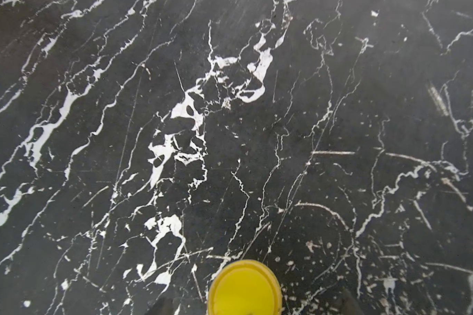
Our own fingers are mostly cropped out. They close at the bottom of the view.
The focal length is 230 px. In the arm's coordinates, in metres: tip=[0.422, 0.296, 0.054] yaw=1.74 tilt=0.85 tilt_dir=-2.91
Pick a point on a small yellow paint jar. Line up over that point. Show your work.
Small yellow paint jar: at (244, 304)
Going straight down, the gripper lands at: (260, 307)
Gap right in the picture ≈ -0.007 m
Gap up in the picture ≈ 0.001 m
Picture right, in the arm's axes = (cos(yaw), sin(yaw)) = (cos(1.74), sin(1.74)) = (-0.168, 0.986)
Picture up, in the arm's axes = (-sin(yaw), cos(yaw)) = (-0.986, -0.168)
Move = gap right * picture right + gap up * picture up = -0.007 * (-0.168, 0.986) + 0.001 * (-0.986, -0.168) = (0.000, -0.007) m
Goal = tip + move = (0.422, 0.296) + (0.000, -0.007) = (0.422, 0.289) m
Length of the move = sqrt(0.000^2 + (-0.007)^2) = 0.007 m
Lined up before the move (within 0.02 m)? 0.007 < 0.02, so yes
